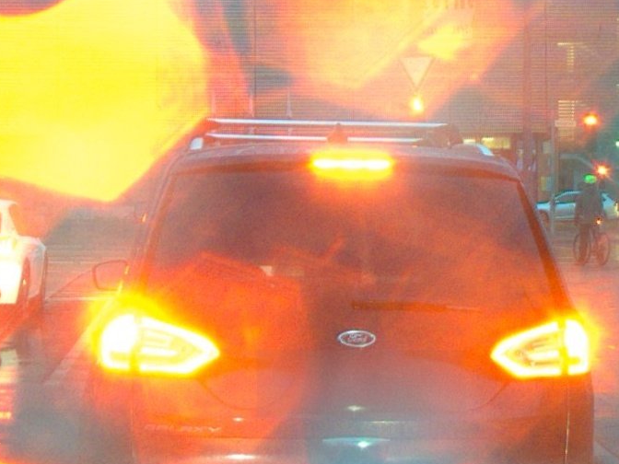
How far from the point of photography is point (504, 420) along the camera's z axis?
471cm

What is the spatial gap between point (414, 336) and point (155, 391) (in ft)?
2.76

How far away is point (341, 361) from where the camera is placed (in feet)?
15.4

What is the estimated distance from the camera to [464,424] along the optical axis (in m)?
4.73

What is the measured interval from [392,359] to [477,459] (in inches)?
15.7

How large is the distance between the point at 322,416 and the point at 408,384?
0.29 m

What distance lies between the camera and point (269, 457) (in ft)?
15.4

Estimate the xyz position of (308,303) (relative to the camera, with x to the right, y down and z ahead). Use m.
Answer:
(0.00, 0.21, 4.70)

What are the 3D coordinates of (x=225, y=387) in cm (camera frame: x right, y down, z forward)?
(-27, 47, 471)

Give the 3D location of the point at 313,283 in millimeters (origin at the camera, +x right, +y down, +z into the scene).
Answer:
(14, 154, 4725)

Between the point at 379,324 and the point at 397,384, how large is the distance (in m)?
0.19

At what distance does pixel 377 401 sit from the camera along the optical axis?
4.66m

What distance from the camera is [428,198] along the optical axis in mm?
4744

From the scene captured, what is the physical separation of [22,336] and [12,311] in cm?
32

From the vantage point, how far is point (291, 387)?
4.60 m

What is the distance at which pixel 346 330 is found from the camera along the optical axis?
4734mm

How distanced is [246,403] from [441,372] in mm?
629

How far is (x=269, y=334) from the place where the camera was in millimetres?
4708
